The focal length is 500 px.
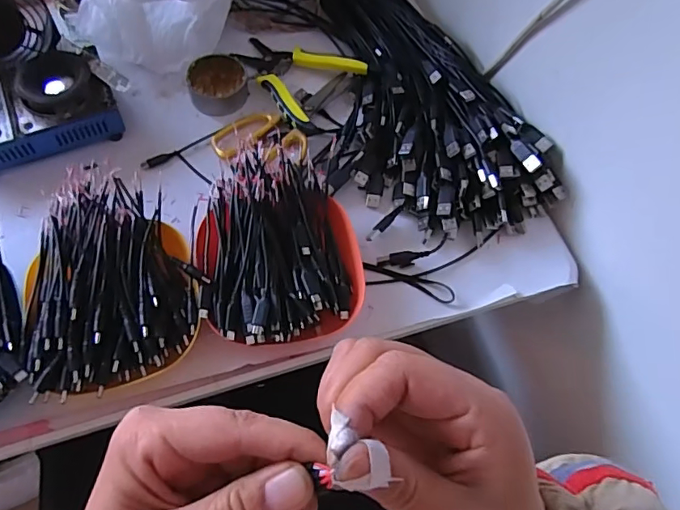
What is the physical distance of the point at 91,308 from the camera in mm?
371

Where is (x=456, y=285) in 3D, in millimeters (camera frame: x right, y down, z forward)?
(104, 27, 464)

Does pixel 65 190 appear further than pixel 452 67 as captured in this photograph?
No

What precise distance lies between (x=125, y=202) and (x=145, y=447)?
0.28m

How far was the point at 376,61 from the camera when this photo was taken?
545mm

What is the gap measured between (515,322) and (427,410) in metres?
0.47

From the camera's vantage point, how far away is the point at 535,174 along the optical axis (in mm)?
476

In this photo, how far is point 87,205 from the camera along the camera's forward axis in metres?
0.41

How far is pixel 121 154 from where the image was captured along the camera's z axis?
500 mm

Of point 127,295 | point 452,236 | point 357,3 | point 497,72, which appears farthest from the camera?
point 357,3

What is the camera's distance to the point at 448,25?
1.914ft

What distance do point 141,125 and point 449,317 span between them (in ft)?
1.21

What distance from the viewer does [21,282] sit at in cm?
39.3

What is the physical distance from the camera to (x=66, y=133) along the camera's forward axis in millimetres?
466

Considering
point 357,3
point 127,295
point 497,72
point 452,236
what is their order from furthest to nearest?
point 357,3
point 497,72
point 452,236
point 127,295

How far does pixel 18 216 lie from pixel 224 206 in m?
0.20

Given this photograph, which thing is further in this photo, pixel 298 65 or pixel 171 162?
pixel 298 65

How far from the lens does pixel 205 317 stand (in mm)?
399

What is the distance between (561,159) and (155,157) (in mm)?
391

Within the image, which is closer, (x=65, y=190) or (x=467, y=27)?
(x=65, y=190)

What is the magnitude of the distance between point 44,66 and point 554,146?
19.15 inches

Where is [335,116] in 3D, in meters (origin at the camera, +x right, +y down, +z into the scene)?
(-0.005, -0.149, 0.538)

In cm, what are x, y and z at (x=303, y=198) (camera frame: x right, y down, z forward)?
(-3.3, -5.1, 44.8)
